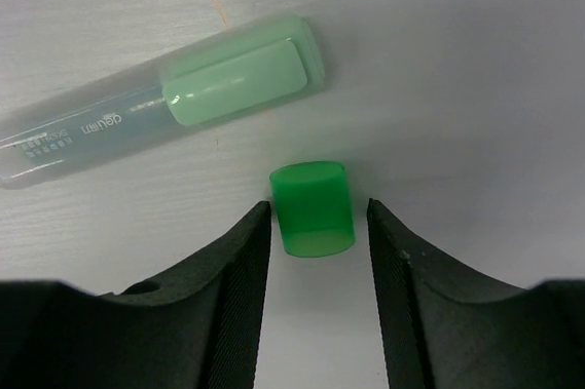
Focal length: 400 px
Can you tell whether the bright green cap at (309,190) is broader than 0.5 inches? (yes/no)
yes
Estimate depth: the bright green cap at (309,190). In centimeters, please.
13.2 centimeters
